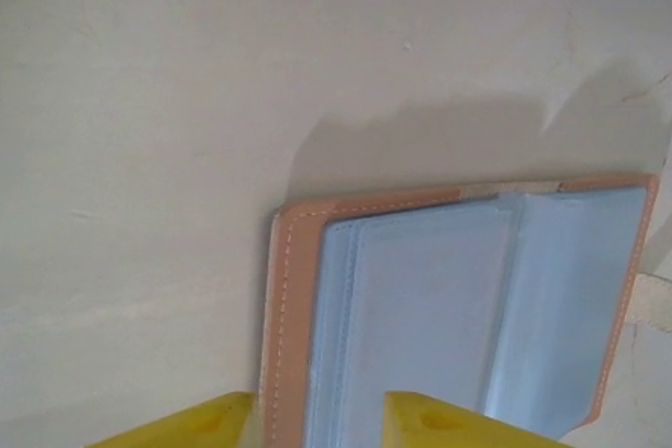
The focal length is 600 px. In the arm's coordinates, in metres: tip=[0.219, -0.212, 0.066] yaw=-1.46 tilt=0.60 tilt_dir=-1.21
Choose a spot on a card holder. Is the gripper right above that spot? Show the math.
Card holder: at (432, 294)
Going straight down, the gripper lands at: (195, 301)
Offset right in the image ~ 0.062 m
Offset up in the image ~ -0.012 m
Image right, in the arm's axes = (cos(yaw), sin(yaw)) = (cos(-1.46), sin(-1.46)) = (0.111, -0.994)
Image up, in the arm's axes = (-sin(yaw), cos(yaw)) = (0.994, 0.111)
Move = offset right * image right + offset up * image up = 0.062 * (0.111, -0.994) + (-0.012) * (0.994, 0.111) = (-0.005, -0.063) m
Goal = tip + move = (0.219, -0.212) + (-0.005, -0.063) = (0.214, -0.275) m
Distance to move = sqrt((-0.005)**2 + (-0.063)**2) = 0.063 m
Lined up (within 0.02 m)? 0.063 >= 0.02, so no
